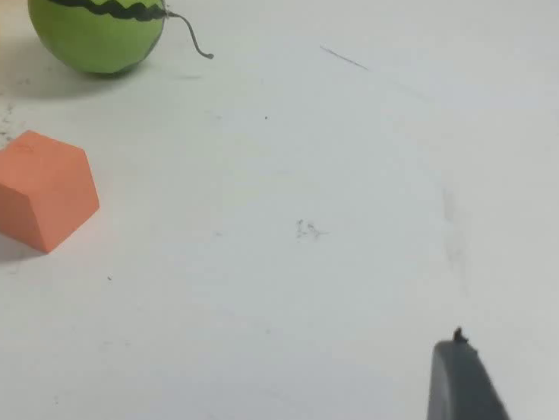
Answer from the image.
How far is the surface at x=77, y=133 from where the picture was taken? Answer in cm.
37.5
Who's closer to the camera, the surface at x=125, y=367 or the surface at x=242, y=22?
surface at x=125, y=367
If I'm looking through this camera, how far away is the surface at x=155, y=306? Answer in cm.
28.3
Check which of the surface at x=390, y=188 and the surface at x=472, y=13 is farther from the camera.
surface at x=472, y=13
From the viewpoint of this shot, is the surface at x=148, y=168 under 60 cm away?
yep
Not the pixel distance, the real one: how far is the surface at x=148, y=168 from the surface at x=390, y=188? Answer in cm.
12.2
